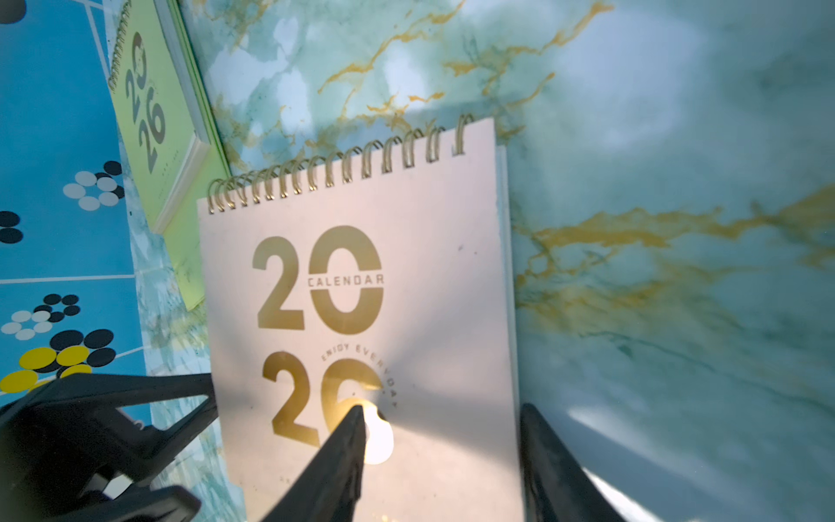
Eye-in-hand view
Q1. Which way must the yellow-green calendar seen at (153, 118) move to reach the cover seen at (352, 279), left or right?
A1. right

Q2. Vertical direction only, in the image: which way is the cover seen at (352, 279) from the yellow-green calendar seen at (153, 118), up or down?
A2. down

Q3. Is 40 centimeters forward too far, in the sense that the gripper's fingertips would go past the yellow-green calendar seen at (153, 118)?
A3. Yep

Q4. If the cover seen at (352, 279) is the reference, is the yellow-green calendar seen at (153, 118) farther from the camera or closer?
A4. farther

